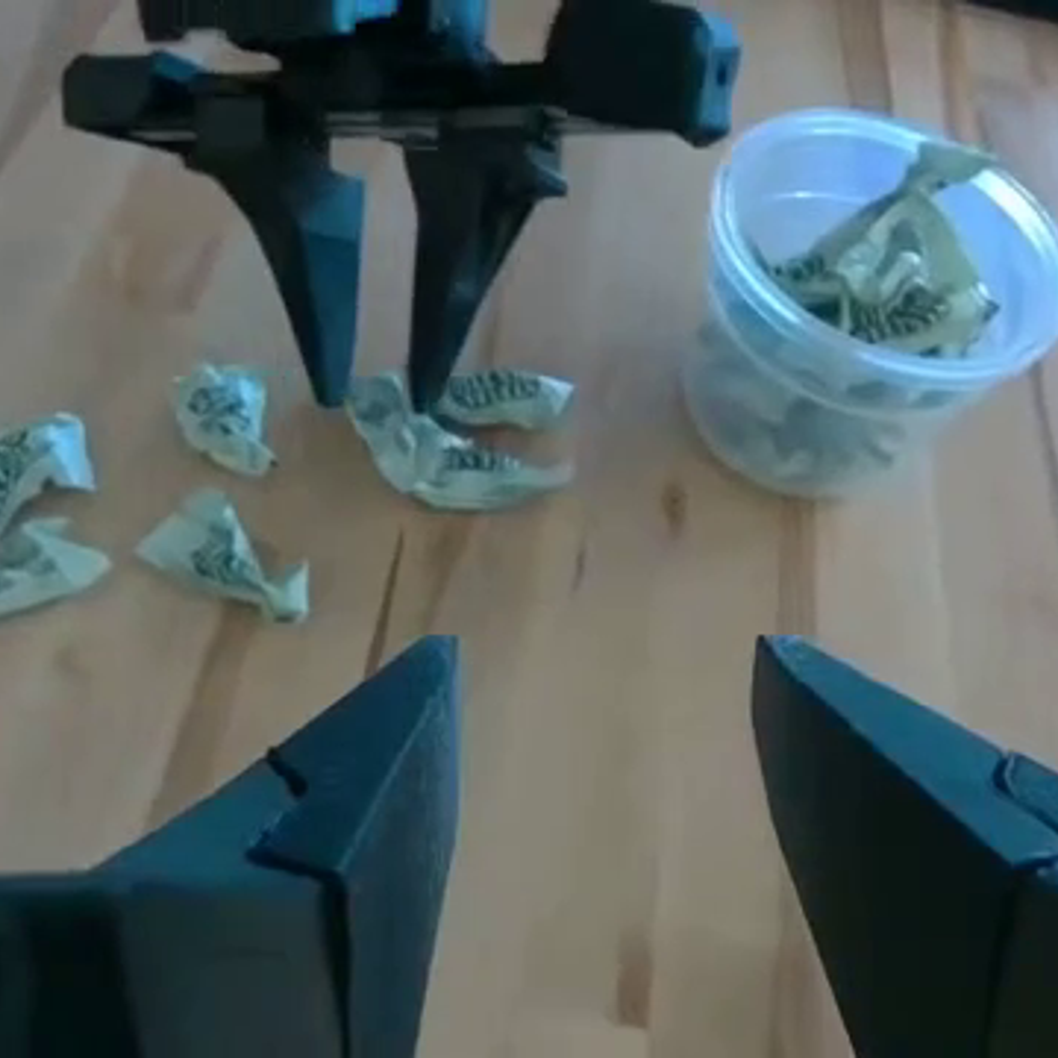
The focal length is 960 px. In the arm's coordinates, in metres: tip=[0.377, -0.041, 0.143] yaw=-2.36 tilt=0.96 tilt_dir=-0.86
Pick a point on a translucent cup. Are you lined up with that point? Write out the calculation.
Translucent cup: at (821, 407)
Where the gripper would land if lowered straight down: (512, 942)
Offset right in the picture ≈ 0.079 m
Offset up in the picture ≈ 0.133 m
Picture right, in the arm's axes = (cos(yaw), sin(yaw)) = (cos(-2.36), sin(-2.36)) = (-0.710, -0.704)
Picture up, in the arm's axes = (-sin(yaw), cos(yaw)) = (0.704, -0.710)
Move = offset right × picture right + offset up × picture up = 0.079 × (-0.710, -0.704) + 0.133 × (0.704, -0.710) = (0.038, -0.150) m
Goal = tip + move = (0.377, -0.041) + (0.038, -0.150) = (0.415, -0.191) m
Distance to move = √(0.038² + (-0.150)²) = 0.155 m
Lined up (within 0.02 m)? 0.155 ≥ 0.02, so no
